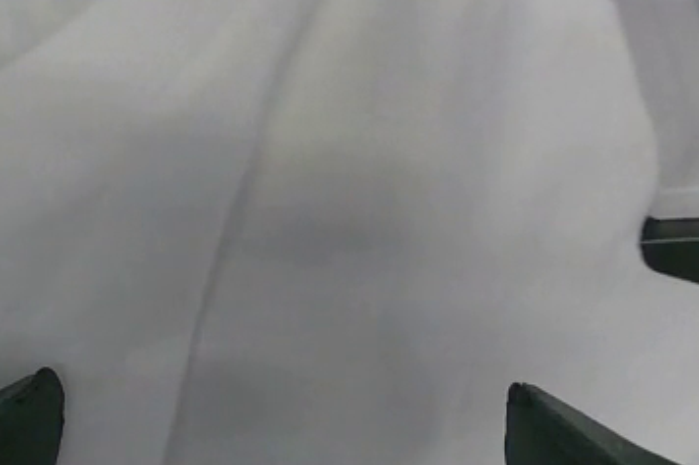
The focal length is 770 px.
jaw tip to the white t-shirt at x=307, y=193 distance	53 millimeters
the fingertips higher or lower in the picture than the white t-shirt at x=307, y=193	lower
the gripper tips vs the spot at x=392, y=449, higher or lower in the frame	higher
